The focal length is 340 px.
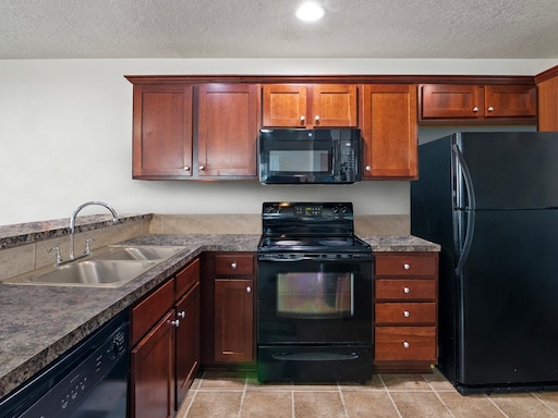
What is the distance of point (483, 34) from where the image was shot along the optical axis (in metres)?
2.55

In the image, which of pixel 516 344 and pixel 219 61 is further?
pixel 219 61

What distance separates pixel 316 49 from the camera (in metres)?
2.81

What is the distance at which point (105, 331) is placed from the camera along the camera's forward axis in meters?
1.09

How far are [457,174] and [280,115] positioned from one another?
1297 millimetres

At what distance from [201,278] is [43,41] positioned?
2.28 meters

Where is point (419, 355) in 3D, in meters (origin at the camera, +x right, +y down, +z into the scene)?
(0.96, 1.01, 2.31)

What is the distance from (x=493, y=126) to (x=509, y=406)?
2148 millimetres

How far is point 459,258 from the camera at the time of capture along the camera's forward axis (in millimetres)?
2146

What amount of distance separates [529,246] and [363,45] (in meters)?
1.89

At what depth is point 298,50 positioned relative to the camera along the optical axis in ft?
9.29

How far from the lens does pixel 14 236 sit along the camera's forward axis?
1427 millimetres

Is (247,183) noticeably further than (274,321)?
Yes

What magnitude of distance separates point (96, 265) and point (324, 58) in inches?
95.4

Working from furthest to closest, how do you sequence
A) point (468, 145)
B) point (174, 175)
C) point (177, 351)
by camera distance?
point (174, 175)
point (468, 145)
point (177, 351)

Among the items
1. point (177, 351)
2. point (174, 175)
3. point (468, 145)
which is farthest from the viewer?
point (174, 175)

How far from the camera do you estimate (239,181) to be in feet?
9.49

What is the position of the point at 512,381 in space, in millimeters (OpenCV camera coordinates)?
(1472, 1089, 2129)

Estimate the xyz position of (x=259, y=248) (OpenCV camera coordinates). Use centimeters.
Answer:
(-13, 27, 230)

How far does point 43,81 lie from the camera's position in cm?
301

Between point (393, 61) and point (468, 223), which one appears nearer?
point (468, 223)

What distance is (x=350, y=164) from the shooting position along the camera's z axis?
2.51 metres

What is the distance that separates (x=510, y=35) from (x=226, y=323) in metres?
2.98
